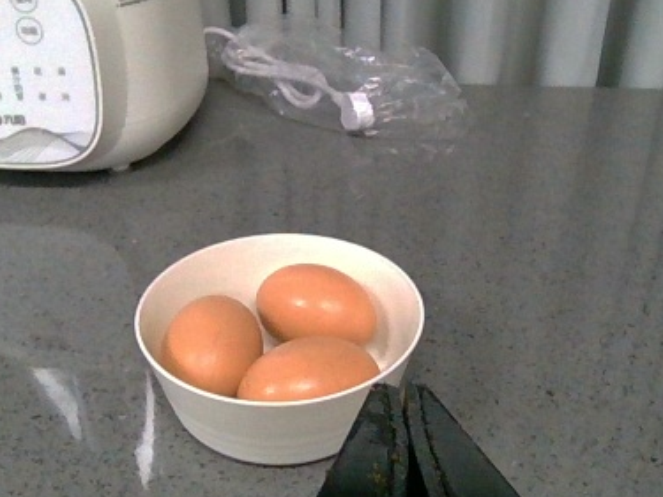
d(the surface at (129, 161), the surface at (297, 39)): 23 cm.
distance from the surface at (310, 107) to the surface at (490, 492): 56 cm.
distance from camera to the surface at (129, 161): 51 cm.
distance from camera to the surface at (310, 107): 62 cm.
